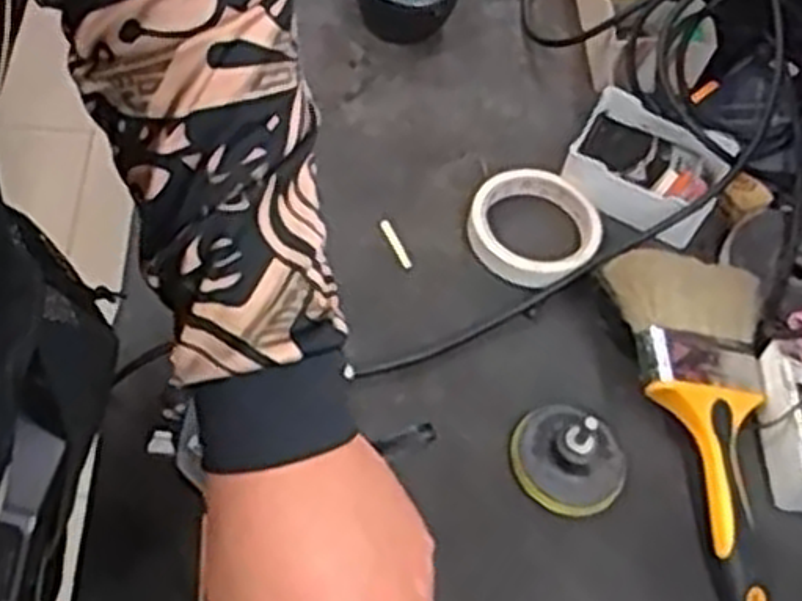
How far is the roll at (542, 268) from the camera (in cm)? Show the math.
Edges: (464, 229), (603, 229)
True size ≈ 10.2 cm
Size in the image = 603 − 464 = 139 px
Focal length ≈ 1080 px
Depth = focal length × true size / size in the image = 1080 × 10.2 / 139 = 79.3 cm
